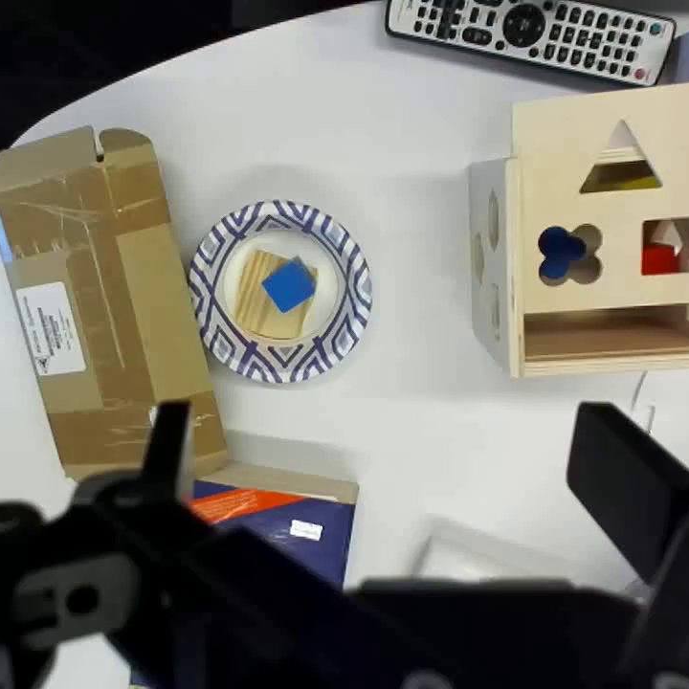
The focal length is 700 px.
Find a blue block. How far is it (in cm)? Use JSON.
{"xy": [290, 284], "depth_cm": 56.5}
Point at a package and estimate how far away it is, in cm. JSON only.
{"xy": [108, 306], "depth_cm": 55.0}
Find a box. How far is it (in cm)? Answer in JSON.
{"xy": [622, 243], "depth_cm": 43.7}
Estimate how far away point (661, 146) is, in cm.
42.5
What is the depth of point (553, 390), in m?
0.591
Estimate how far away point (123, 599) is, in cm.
11.6
